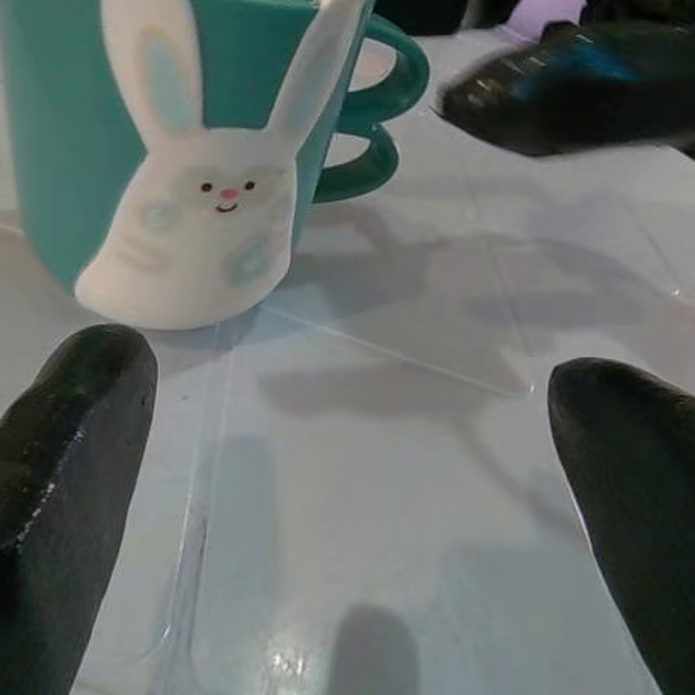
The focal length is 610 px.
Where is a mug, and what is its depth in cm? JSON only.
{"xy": [177, 100], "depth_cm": 11.5}
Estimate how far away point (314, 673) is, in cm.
12.0
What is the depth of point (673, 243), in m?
0.321
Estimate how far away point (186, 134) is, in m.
0.121
